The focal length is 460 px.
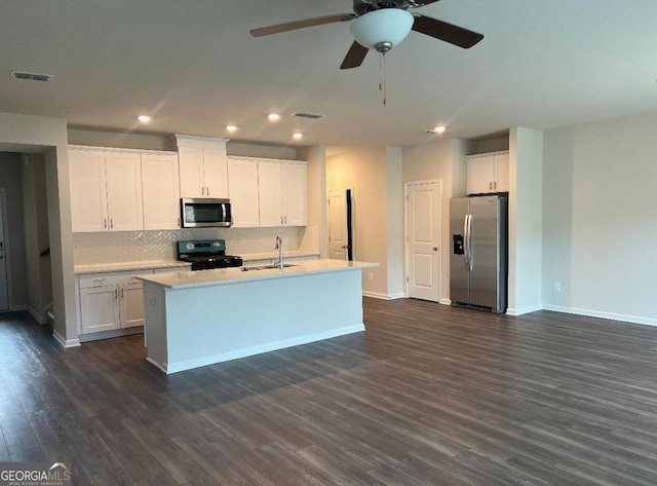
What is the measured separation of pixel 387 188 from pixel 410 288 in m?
1.77

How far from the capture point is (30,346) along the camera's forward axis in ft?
17.6

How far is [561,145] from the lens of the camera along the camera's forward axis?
6508mm

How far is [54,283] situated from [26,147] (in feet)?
5.41

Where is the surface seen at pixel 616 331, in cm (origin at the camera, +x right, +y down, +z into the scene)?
(342, 105, 550)

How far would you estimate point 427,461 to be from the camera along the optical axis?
2.66 metres

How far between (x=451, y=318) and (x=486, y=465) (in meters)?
3.94

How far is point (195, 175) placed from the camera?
645 cm

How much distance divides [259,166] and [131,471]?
509cm

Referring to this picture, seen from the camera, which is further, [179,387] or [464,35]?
[179,387]

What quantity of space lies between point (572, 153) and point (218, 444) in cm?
589

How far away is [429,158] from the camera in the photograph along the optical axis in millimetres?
7598

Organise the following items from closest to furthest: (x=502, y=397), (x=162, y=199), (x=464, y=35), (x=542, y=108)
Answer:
1. (x=464, y=35)
2. (x=502, y=397)
3. (x=542, y=108)
4. (x=162, y=199)

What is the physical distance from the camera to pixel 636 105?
5164 millimetres

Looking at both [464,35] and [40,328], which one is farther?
[40,328]

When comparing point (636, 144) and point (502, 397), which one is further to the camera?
point (636, 144)

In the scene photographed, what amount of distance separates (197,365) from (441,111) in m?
3.77

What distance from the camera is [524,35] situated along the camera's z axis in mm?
3080

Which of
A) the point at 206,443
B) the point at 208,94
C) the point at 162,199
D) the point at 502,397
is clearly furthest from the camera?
the point at 162,199

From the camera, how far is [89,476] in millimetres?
2590

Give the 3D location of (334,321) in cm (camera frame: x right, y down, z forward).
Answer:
(7, 94, 557)

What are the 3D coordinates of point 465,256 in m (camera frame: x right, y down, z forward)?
(2.06, 0.20, 6.97)

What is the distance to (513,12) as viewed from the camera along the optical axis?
2.74m
